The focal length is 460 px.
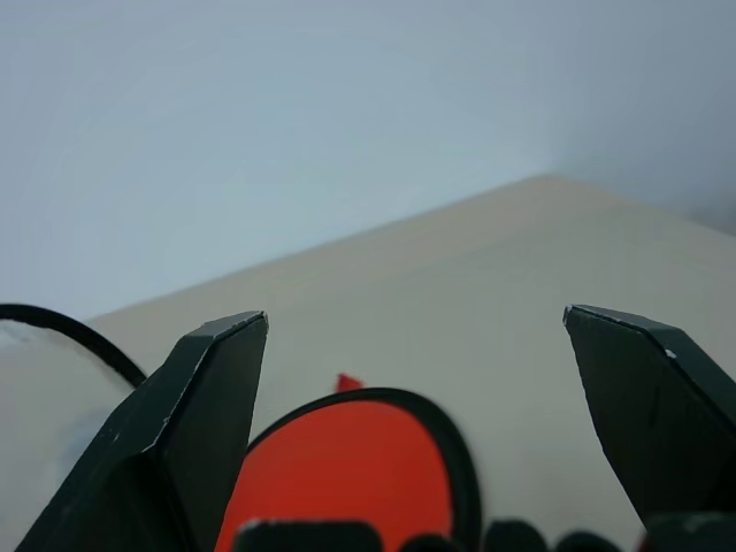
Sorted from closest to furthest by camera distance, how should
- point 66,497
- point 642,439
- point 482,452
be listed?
point 66,497
point 642,439
point 482,452

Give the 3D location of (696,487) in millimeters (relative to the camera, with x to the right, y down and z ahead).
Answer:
(47, 30, 64)

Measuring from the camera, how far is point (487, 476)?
24.6cm

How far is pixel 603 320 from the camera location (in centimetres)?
8.7

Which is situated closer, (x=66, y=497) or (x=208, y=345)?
(x=66, y=497)

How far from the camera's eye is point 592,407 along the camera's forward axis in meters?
0.090

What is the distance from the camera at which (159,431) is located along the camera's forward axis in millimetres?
59

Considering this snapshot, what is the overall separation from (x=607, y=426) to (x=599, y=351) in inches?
0.55

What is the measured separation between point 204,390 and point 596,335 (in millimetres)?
74

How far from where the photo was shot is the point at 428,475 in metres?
0.237

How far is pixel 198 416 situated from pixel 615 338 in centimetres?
7.3

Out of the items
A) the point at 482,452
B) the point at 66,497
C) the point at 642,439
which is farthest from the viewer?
the point at 482,452

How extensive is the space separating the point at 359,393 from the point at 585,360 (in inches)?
9.39

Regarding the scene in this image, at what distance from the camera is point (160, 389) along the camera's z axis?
0.065 m

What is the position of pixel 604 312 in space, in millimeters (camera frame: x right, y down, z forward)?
(48, 7, 90)

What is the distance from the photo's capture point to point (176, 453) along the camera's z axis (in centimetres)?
6.0

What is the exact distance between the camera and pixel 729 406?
6.1 centimetres

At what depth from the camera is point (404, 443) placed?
10.29 inches

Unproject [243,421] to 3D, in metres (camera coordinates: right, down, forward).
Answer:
(-0.022, 0.028, 0.086)

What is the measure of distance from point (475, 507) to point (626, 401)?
6.90 inches

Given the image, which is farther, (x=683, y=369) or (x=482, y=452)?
(x=482, y=452)

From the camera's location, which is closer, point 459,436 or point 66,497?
point 66,497
